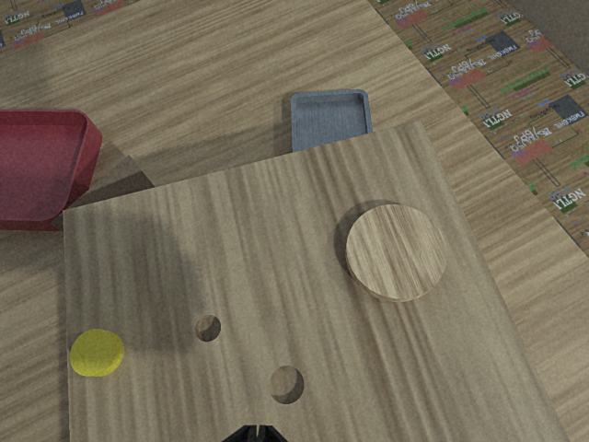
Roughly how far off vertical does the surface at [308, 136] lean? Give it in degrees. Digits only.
90
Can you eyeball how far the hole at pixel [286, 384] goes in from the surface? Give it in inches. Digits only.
0.2
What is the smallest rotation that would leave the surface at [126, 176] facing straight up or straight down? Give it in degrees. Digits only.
90
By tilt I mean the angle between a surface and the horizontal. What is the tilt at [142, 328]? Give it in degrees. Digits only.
0
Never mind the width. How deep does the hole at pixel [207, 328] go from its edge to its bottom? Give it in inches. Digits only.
0.3
